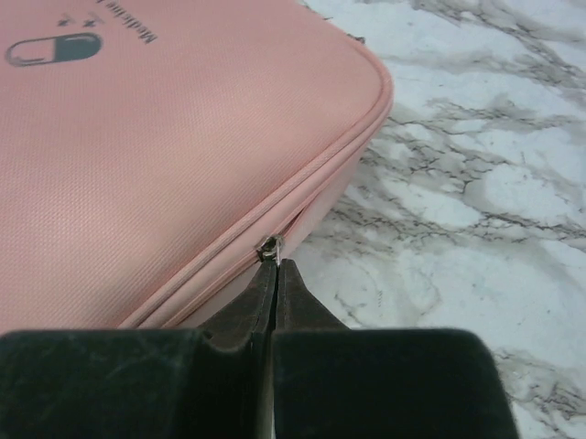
- the spot at pixel (533,15) z-depth: 13.3 in
- deeper of the spot at pixel (229,206) and the spot at pixel (407,203): The spot at pixel (407,203)
- nearest pick (the spot at pixel (235,373), the spot at pixel (16,112)): The spot at pixel (235,373)
- measured depth of the spot at pixel (58,124): 5.7 in
- camera range to the spot at pixel (397,240): 9.9 in
- measured distance the spot at pixel (16,112) to the spot at pixel (235,373): 6.4 in
